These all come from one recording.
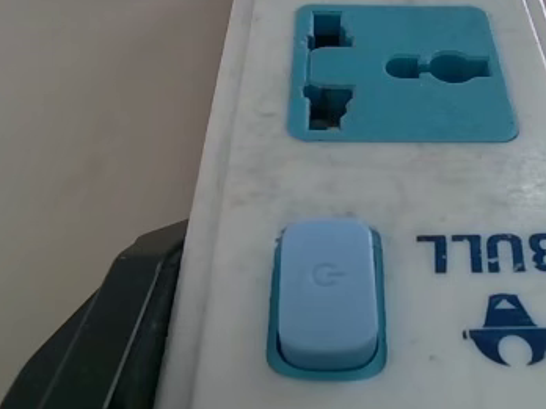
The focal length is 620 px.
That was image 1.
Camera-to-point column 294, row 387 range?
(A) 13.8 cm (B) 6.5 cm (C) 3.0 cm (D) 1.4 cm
B

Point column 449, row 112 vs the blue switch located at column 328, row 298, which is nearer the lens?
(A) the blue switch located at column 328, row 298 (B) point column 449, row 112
A

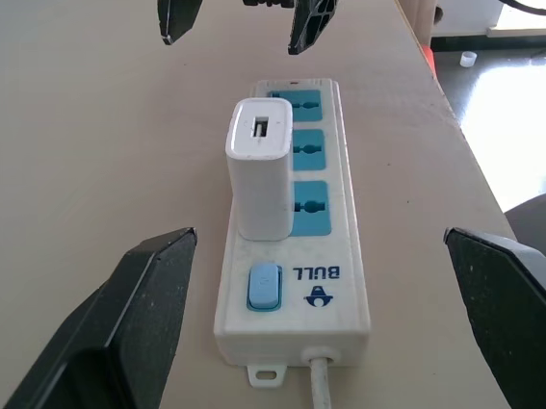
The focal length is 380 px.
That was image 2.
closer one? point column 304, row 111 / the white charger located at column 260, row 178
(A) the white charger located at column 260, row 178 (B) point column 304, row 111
A

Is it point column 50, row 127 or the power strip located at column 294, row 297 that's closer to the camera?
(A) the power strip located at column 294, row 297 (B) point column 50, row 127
A

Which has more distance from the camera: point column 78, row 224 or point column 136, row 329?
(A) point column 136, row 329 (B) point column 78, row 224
B

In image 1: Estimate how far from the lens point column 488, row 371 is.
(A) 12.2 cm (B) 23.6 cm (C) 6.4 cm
C

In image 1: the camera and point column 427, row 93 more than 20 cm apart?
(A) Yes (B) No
B

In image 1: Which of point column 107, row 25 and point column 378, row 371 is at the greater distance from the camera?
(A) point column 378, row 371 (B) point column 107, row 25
B

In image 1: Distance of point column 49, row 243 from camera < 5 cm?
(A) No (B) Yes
A

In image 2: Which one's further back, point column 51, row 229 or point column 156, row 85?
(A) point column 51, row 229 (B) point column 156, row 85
B

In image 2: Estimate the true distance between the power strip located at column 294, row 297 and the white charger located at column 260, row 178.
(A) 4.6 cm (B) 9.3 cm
A

